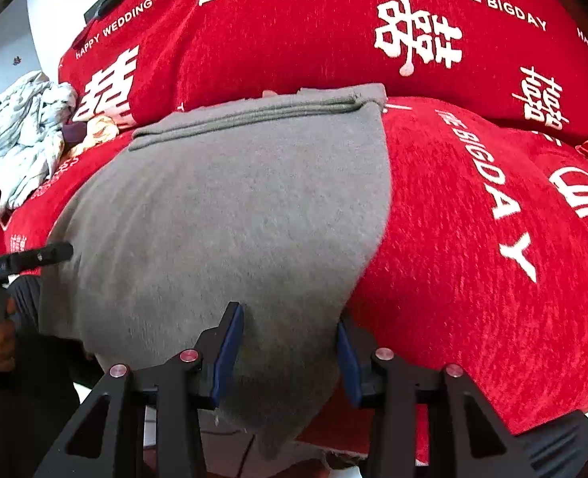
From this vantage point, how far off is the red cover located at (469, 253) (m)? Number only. 0.117
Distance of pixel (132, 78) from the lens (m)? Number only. 0.494
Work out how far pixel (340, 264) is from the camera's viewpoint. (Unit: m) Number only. 0.120
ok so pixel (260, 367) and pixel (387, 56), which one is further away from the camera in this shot pixel (387, 56)
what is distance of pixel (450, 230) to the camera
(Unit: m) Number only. 0.128
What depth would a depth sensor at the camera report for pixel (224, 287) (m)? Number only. 0.125
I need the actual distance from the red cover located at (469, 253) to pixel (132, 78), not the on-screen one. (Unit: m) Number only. 0.848
